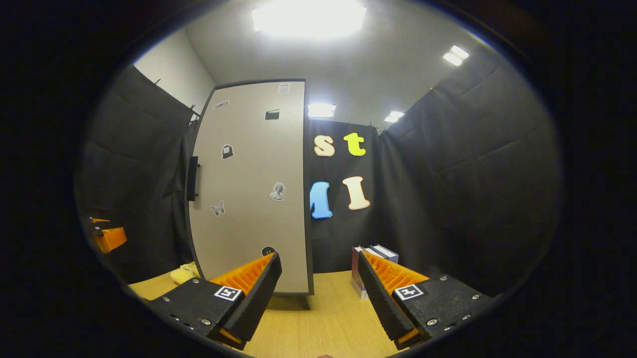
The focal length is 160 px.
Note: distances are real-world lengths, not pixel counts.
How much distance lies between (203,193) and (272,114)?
1.139 ft

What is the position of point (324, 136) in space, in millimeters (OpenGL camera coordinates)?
(52, 516, -1523)

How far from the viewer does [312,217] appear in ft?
3.943

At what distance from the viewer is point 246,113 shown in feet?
1.413

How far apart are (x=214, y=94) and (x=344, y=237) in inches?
50.17

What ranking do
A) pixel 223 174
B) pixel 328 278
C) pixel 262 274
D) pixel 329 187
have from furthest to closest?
pixel 329 187, pixel 328 278, pixel 223 174, pixel 262 274

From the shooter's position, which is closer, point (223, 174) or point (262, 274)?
point (262, 274)

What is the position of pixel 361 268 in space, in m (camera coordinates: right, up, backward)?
(0.041, -0.095, -0.129)

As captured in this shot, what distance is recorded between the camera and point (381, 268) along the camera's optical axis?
4.17 inches

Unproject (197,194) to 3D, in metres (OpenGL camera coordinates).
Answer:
(-0.367, -0.041, -0.376)

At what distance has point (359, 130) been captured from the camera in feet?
4.970

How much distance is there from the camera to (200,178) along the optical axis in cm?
38.8

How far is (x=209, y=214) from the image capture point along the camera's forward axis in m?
0.379

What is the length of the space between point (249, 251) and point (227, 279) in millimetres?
362

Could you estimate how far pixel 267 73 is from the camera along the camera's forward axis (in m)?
1.788

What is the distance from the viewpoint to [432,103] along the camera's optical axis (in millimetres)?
707

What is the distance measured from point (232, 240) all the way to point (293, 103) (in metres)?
0.514

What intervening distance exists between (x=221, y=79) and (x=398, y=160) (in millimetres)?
2766

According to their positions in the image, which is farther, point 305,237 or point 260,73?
point 260,73

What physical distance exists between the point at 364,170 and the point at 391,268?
129.6cm

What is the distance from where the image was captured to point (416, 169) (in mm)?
924

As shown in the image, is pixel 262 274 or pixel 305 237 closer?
pixel 262 274

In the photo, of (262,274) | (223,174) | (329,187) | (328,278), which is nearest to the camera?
(262,274)
